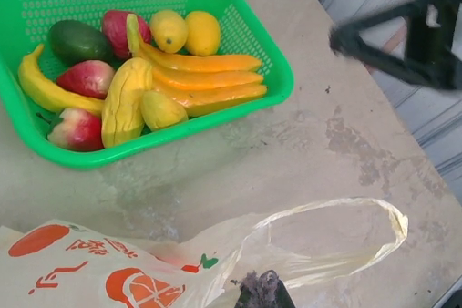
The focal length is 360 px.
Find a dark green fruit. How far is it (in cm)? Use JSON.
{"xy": [76, 42], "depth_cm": 46.0}
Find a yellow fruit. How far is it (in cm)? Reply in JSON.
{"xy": [203, 39], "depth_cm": 56.3}
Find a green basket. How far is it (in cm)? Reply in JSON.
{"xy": [15, 7], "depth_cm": 43.1}
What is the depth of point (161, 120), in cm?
41.4
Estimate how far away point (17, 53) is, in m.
0.458
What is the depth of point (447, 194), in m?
0.736
